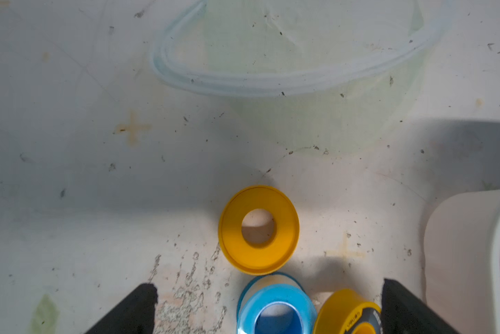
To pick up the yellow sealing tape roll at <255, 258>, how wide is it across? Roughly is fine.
About 6 cm

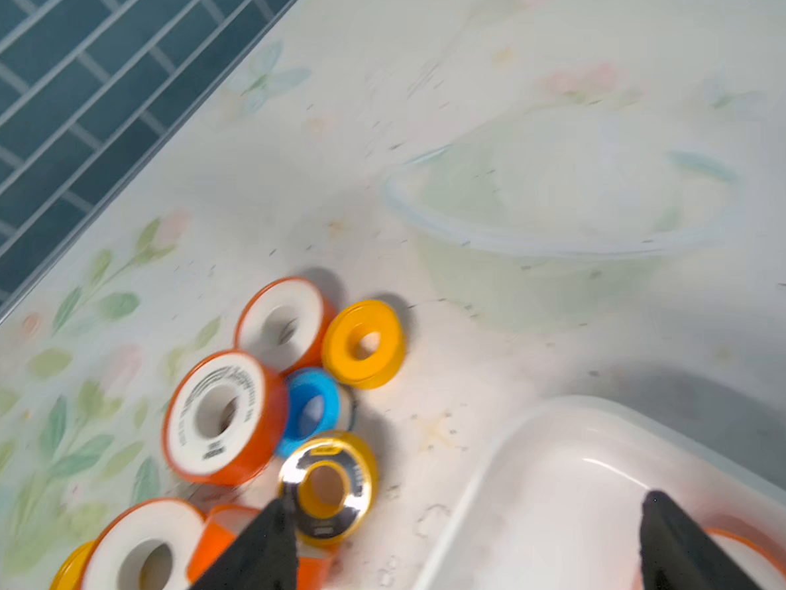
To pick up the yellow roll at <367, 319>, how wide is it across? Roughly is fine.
About 6 cm

